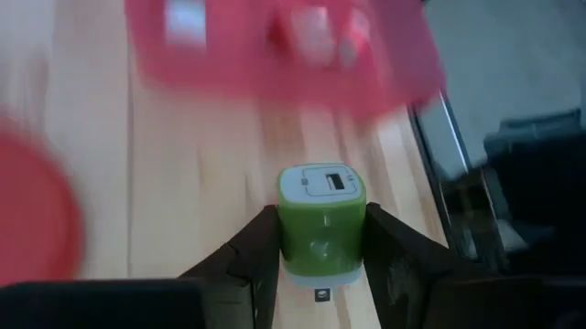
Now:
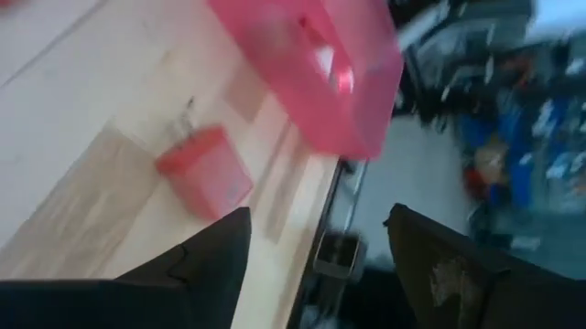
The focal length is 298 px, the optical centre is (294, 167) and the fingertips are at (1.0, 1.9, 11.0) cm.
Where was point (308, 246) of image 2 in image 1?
[435, 217]
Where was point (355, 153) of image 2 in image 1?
[420, 96]
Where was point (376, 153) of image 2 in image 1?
[442, 80]
